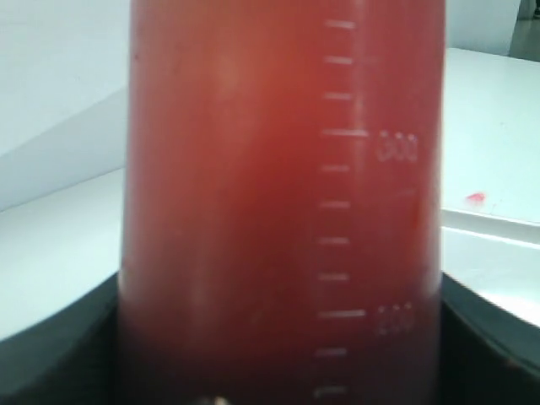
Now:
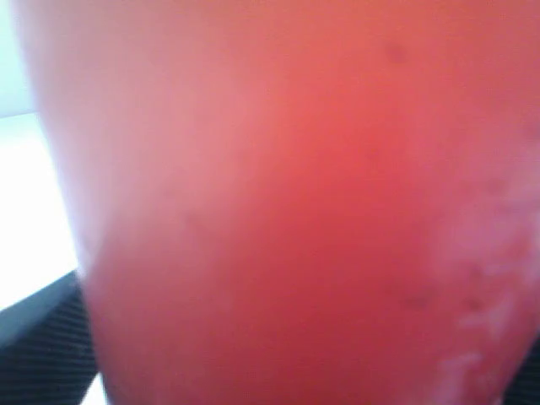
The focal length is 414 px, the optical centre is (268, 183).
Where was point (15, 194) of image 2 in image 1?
[75, 259]
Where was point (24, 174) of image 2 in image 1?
[78, 243]
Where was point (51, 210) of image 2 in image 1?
[100, 268]
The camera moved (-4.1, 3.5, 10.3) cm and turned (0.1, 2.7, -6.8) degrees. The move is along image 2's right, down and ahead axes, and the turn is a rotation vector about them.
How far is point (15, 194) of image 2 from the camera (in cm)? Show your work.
Match in image 1: (75, 259)
Lens distortion: small
Corrected for the turn = (75, 259) rotated by (-0.1, -2.7, 6.8) degrees = (43, 236)
Disparity in y = 236 - 194 = 42 px
Pixels from centre = 236 - 183 = 53 px
Depth = (focal length × move down - pixels from centre × move ahead) / disparity = (414 × 3.5 - 53 × 10.3) / 42 = (1449 - 545.9) / 42 = 903.1 / 42 = 21.5 cm
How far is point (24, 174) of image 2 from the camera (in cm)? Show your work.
Match in image 1: (78, 243)
Lens distortion: small
Corrected for the turn = (78, 243) rotated by (-0.1, -2.7, 6.8) degrees = (48, 221)
Disparity in y = 221 - 174 = 47 px
Pixels from centre = 221 - 183 = 38 px
Depth = (focal length × move down - pixels from centre × move ahead) / disparity = (414 × 3.5 - 38 × 10.3) / 47 = (1449 - 391.4) / 47 = 1057.6 / 47 = 22.5 cm
